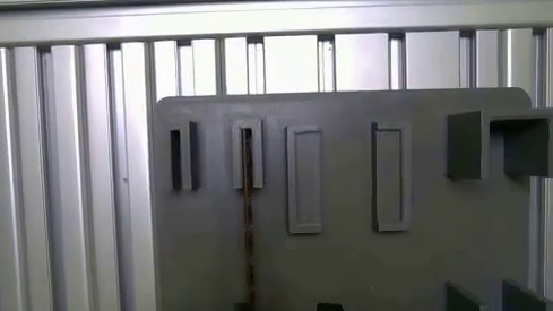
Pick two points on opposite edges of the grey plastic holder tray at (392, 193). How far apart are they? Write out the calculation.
Actual size ≈ 20.4 cm
Edges: (159, 269), (527, 257)
Size in the image = √((527 − 159)² + (269 − 257)²) = 368 px
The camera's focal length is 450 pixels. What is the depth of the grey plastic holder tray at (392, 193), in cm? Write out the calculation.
Depth = focal length × actual size ÷ size in the image = 450 × 20.4 ÷ 368 = 24.9 cm
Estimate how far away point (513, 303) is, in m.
0.237
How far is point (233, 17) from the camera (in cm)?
24.6
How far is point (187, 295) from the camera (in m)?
0.248
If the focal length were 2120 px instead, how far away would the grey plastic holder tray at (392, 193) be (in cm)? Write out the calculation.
Depth = focal length × actual size ÷ size in the image = 2120 × 20.4 ÷ 368 = 117.5 cm
